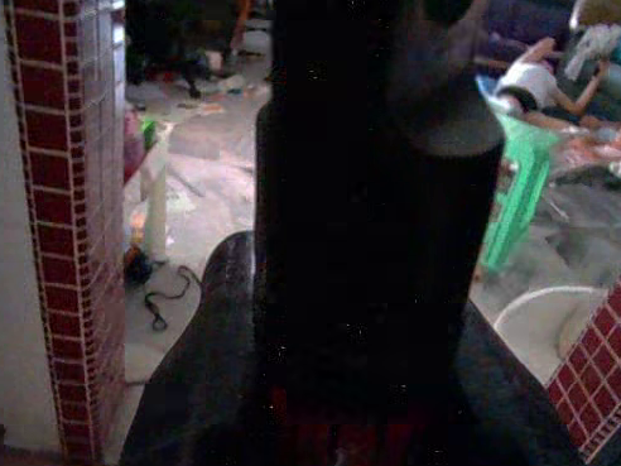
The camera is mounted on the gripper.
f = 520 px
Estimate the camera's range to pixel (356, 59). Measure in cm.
approx. 5 centimeters

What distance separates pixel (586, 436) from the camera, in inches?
approx. 34 inches

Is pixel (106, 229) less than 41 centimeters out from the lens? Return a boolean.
false

